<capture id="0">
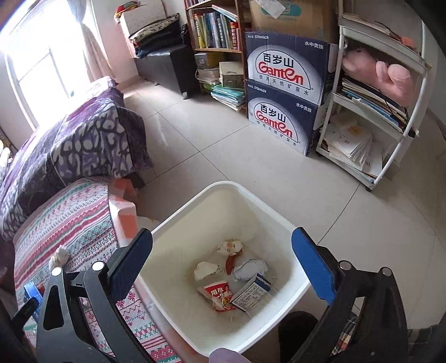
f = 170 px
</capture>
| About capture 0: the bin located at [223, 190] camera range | 11.6 inches. |
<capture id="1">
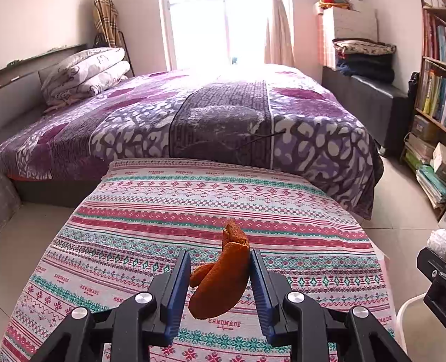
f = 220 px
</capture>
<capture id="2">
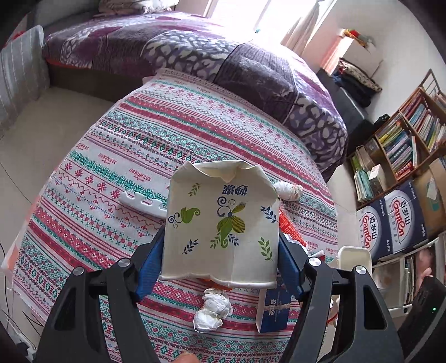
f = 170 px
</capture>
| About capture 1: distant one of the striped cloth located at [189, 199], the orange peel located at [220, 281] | The striped cloth. |
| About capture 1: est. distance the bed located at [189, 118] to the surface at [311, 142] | 12.3 inches. |
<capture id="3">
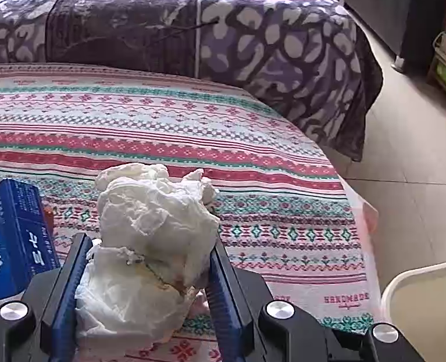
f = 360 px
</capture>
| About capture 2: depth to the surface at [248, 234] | 3.8 inches. |
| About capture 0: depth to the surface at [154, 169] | 28.0 inches. |
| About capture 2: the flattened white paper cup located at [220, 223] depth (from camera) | 3.9 inches. |
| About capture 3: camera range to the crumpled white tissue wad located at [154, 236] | 3.7 inches. |
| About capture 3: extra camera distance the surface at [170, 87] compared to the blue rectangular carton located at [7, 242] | 9.9 inches. |
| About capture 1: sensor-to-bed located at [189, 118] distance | 21.7 inches. |
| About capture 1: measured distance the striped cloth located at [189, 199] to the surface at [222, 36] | 94.4 inches. |
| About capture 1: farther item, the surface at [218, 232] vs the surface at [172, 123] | The surface at [172, 123]. |
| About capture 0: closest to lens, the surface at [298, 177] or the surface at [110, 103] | The surface at [110, 103]. |
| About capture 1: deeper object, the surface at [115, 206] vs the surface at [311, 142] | The surface at [311, 142]. |
